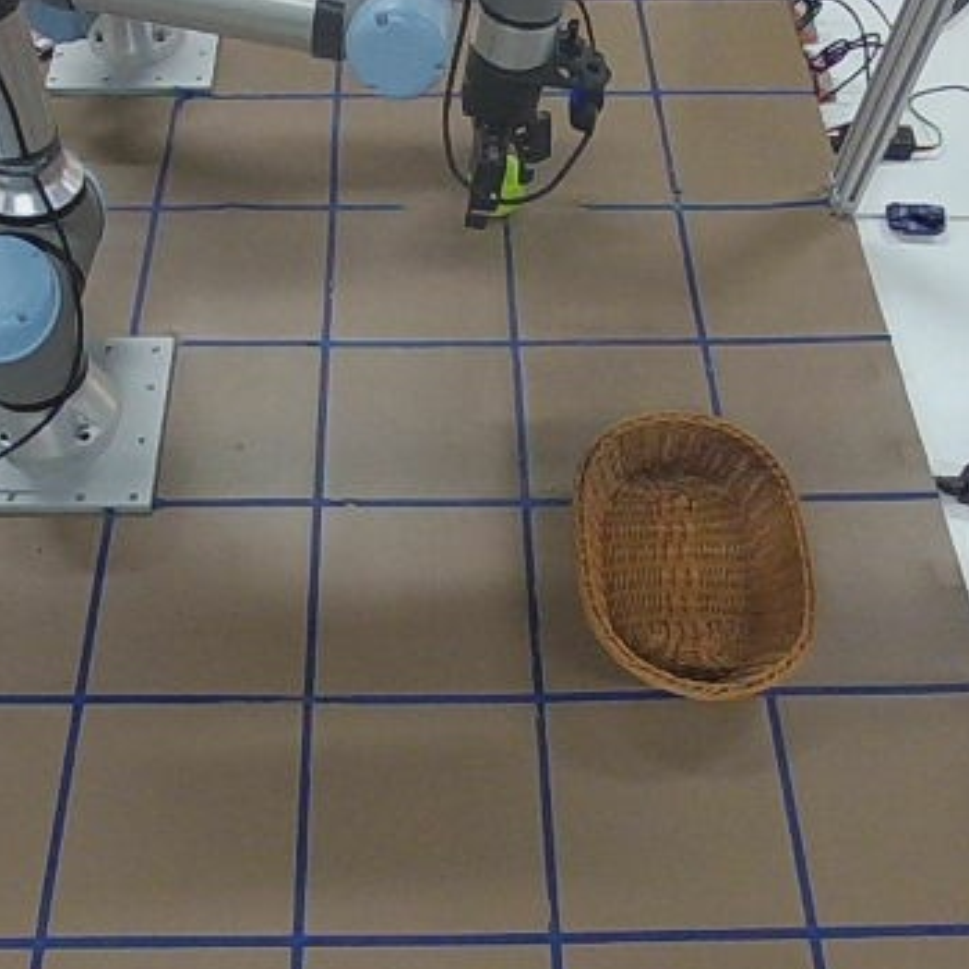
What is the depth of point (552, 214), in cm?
141.5
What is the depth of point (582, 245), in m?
1.389
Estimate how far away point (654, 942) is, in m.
0.944
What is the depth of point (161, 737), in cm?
104.7
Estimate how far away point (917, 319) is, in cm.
141.7
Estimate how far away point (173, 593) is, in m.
1.128
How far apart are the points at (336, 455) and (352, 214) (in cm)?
40.1
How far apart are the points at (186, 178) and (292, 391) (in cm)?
42.1
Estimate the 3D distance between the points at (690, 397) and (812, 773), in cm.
47.9
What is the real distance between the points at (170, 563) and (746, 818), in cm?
66.6
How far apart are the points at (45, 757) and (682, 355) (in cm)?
88.3
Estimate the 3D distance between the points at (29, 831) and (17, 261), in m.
0.571
